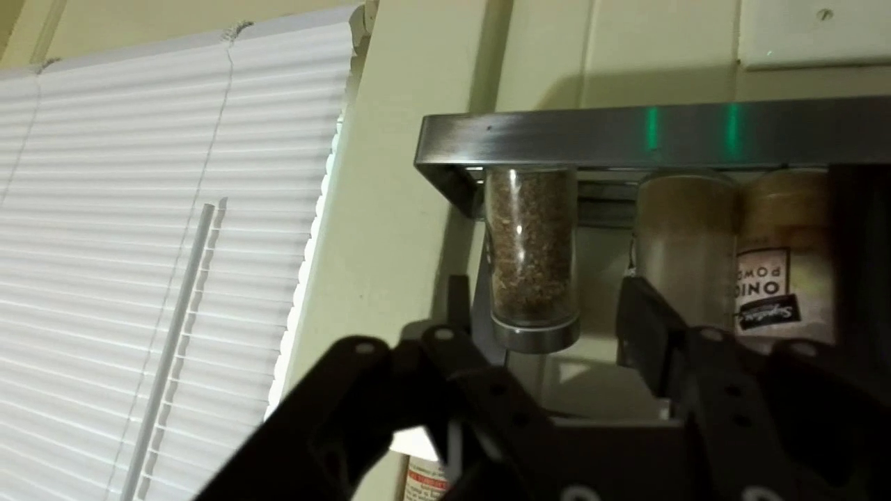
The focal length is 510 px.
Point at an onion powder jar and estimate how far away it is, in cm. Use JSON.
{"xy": [783, 278], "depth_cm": 20.4}
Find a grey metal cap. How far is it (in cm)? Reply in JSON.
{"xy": [537, 336], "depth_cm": 23.8}
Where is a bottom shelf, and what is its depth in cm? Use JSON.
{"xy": [557, 136], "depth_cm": 21.6}
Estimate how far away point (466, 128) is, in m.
0.233
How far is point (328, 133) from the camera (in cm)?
49.0
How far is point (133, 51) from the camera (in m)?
0.648
